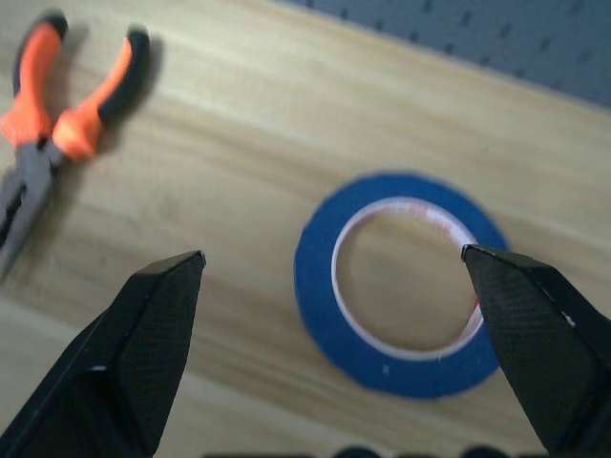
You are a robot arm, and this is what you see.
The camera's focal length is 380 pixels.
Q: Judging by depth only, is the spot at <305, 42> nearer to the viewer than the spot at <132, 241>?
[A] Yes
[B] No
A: [B]
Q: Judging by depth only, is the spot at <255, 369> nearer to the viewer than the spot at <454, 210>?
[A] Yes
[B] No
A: [A]
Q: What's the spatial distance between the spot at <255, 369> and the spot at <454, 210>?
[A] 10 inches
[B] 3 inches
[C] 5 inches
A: [C]
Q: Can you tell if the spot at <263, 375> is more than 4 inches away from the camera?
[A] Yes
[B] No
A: [A]
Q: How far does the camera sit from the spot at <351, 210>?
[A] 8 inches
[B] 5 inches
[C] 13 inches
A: [A]
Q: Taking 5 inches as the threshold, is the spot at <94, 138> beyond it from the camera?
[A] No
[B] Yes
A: [B]
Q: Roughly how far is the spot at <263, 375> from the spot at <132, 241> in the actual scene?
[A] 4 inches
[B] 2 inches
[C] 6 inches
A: [A]
